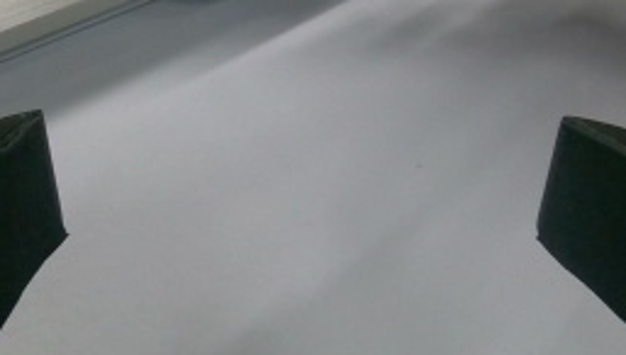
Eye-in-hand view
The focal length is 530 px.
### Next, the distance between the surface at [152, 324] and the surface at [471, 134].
139 millimetres

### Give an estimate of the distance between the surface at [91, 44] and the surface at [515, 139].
184 millimetres

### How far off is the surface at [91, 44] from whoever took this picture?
226 millimetres

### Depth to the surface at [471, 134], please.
214 millimetres

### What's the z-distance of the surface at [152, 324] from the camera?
150 millimetres

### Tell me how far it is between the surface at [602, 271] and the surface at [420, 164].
114 millimetres

